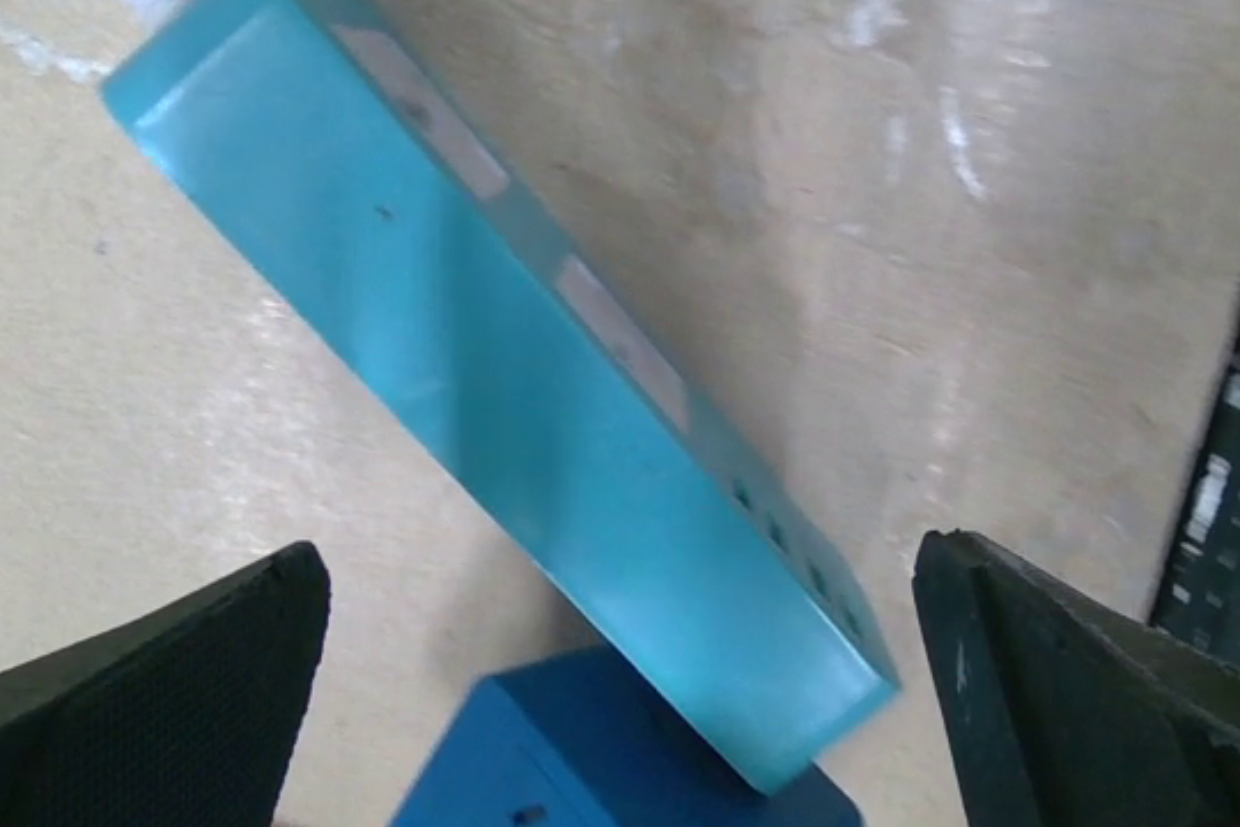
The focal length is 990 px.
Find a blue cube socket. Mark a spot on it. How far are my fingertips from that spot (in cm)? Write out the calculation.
Where the fingertips would meet: at (637, 547), depth ~ 14.8 cm
Blue cube socket: at (272, 99), depth ~ 13.1 cm
Forward = object depth - fingertip depth = 13.1 - 14.8 = -1.7 cm
Right of the fingertips ~ -4.8 cm
Down from the fingertips ~ -6.2 cm
Straight-line distance = sqrt(forward**2 + right**2 + down**2) = sqrt((-1.7)**2 + (-4.8)**2 + (-6.2)**2) = 8.0 cm
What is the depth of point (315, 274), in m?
0.14
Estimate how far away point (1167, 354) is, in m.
0.20
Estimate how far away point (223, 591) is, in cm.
11.3
